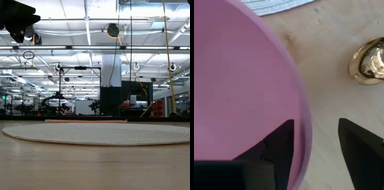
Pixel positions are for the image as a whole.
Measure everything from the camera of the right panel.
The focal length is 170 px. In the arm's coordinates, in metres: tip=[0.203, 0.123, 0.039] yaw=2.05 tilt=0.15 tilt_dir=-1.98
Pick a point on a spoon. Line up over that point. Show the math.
Spoon: pixel (377, 57)
Where the gripper would land: (316, 102)
Error right in the picture ≈ 0.050 m
Error up in the picture ≈ 0.042 m
Picture right, in the arm's axes = (cos(yaw), sin(yaw)) = (cos(2.05), sin(2.05)) = (-0.461, 0.887)
Picture up, in the arm's axes = (-sin(yaw), cos(yaw)) = (-0.887, -0.461)
Move = error right × picture right + error up × picture up = 0.050 × (-0.461, 0.887) + 0.042 × (-0.887, -0.461) = (-0.060, 0.025) m
Target = tip + move = (0.203, 0.123) + (-0.060, 0.025) = (0.143, 0.148) m
Distance to move = √((-0.060)² + 0.025²) = 0.065 m
Already lined up (within 0.02 m)? 0.065 ≥ 0.02, so no
